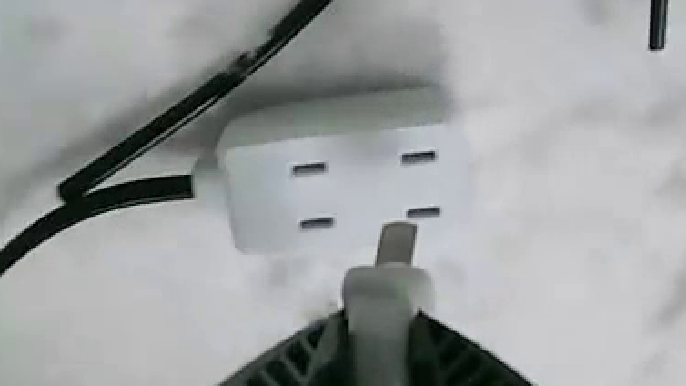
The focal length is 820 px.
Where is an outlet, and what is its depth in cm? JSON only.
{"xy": [330, 170], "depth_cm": 17.7}
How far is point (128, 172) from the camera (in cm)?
18.9
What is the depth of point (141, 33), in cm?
17.7
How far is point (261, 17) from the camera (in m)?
0.18
